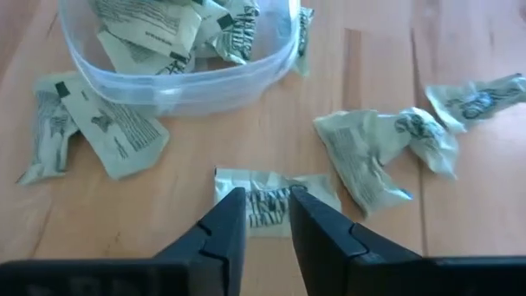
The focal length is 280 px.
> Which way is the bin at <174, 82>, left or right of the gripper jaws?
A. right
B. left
B.
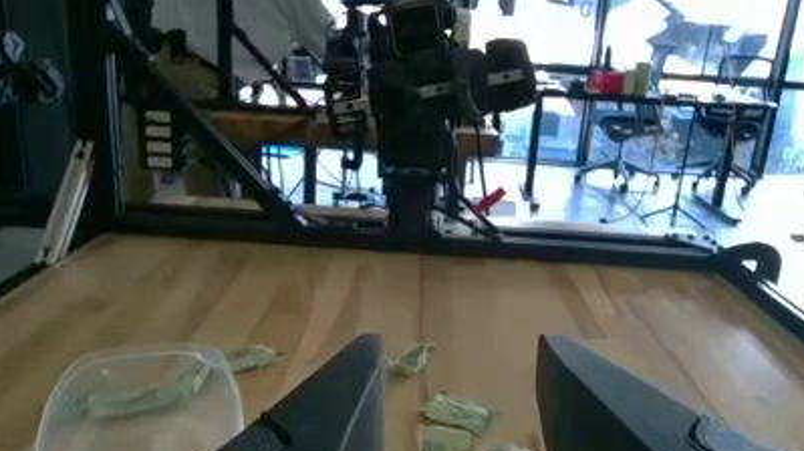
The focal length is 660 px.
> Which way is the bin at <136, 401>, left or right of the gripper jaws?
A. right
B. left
B.
